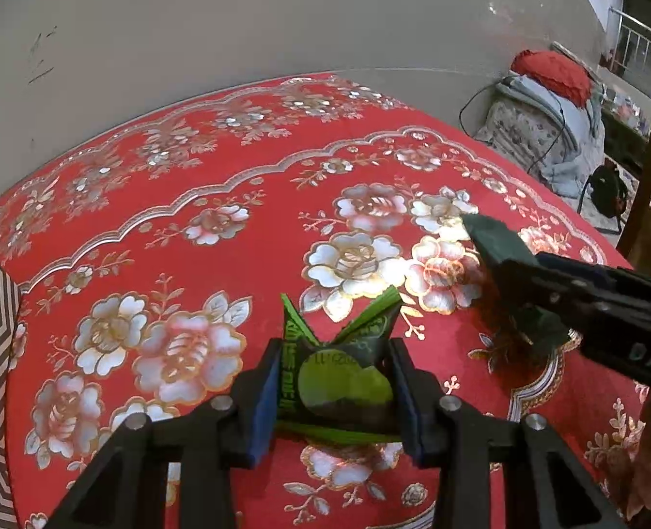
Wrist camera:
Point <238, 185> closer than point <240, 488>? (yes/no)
No
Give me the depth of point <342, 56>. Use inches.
21.1 in
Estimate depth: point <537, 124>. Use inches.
30.9 in
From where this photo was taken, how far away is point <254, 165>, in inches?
10.1 in
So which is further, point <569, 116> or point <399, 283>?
Point <569, 116>
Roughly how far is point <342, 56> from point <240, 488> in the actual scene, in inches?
27.9 in
